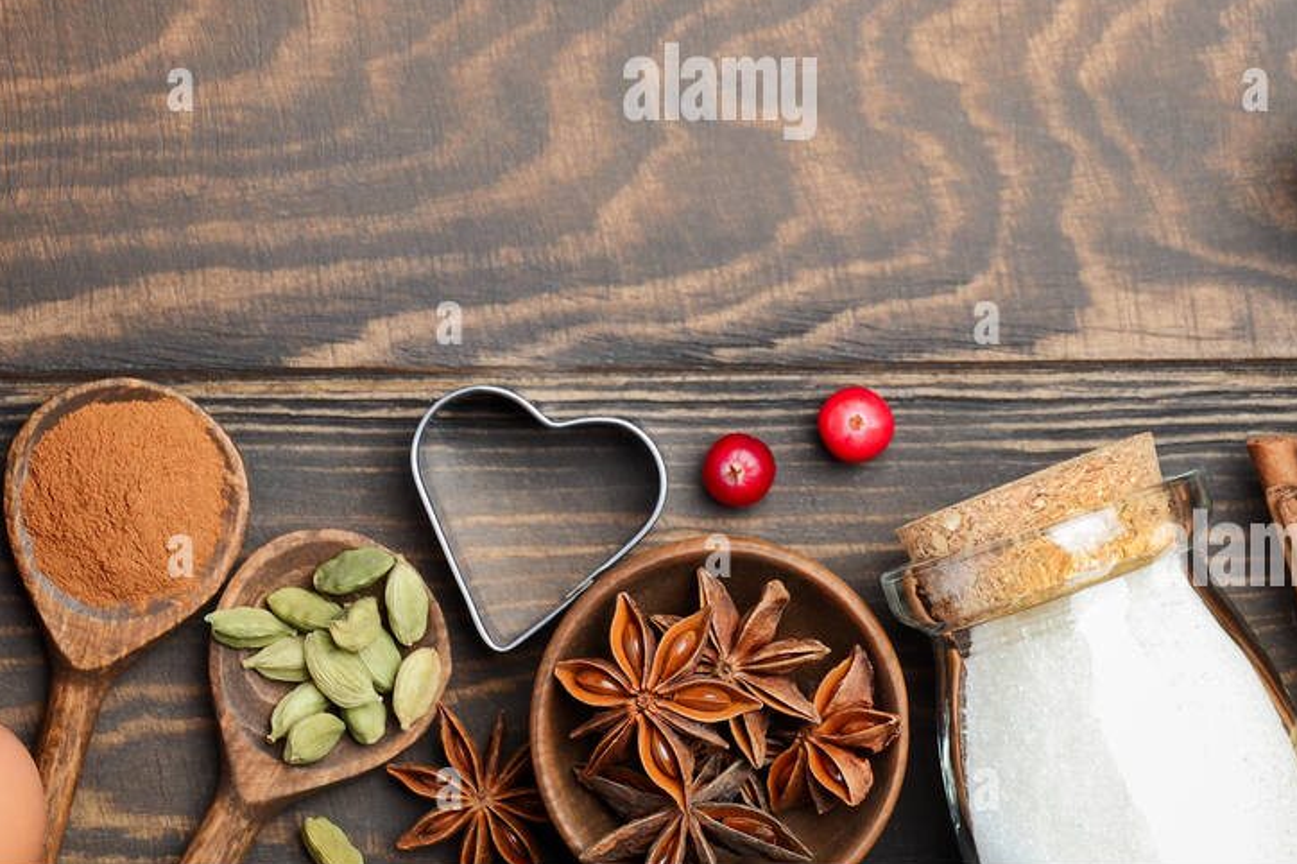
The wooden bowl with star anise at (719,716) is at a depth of thirty-six centimetres.
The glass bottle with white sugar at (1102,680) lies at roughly thirty-five centimetres from the camera.
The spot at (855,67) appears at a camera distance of thirty-nine centimetres.
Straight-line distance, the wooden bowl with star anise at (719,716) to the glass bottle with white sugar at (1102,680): six centimetres.
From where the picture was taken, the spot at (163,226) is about thirty-nine centimetres away.
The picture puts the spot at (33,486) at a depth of thirty-eight centimetres.
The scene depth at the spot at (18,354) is thirty-eight centimetres.
